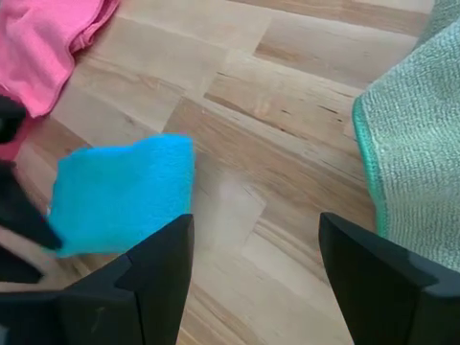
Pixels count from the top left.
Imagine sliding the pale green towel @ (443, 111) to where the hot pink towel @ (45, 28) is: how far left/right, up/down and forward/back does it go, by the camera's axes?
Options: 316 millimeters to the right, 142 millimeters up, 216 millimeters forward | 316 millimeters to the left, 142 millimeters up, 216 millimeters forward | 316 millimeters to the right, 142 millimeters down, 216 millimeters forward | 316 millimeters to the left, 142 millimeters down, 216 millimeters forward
316 millimeters to the left, 142 millimeters up, 216 millimeters forward
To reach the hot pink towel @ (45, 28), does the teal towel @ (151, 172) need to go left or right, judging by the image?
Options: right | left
left
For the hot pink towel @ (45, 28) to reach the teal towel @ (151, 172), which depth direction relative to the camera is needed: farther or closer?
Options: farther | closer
closer
